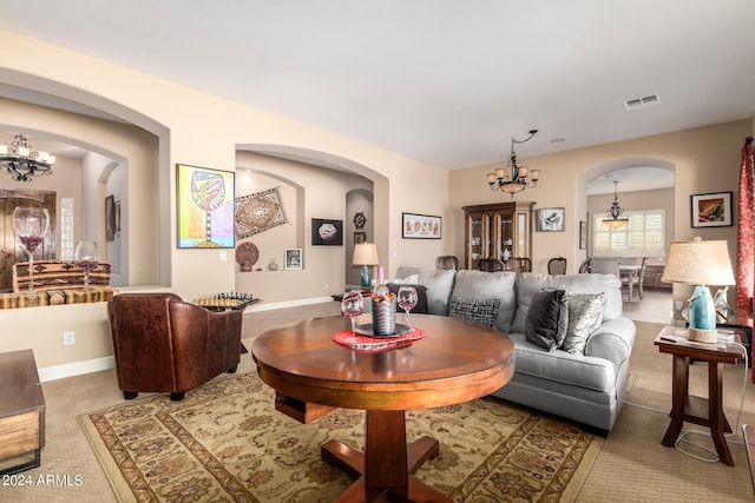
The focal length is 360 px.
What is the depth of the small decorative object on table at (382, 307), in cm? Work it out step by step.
Edges: (383, 284), (384, 336)
Real size ~ 22.9 cm
Size in the image = sqrt((384 - 383)**2 + (336 - 284)**2) = 52 px
Distance from the camera = focal length * real size / size in the image = 360 * 22.9 / 52 = 158.5 cm
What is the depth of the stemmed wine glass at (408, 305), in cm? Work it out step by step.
Edges: (407, 285), (407, 325)
Real size ~ 19.1 cm
Size in the image = 325 - 285 = 40 px
Distance from the camera = focal length * real size / size in the image = 360 * 19.1 / 40 = 171.9 cm
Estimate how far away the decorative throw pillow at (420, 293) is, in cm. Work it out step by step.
Edges: (388, 289), (427, 289)
Real size ~ 35.4 cm
Size in the image = 427 - 388 = 39 px
Distance from the camera = focal length * real size / size in the image = 360 * 35.4 / 39 = 326.8 cm
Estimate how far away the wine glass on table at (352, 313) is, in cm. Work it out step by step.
Edges: (352, 290), (352, 333)
Real size ~ 19.3 cm
Size in the image = 333 - 290 = 43 px
Distance from the camera = focal length * real size / size in the image = 360 * 19.3 / 43 = 161.6 cm
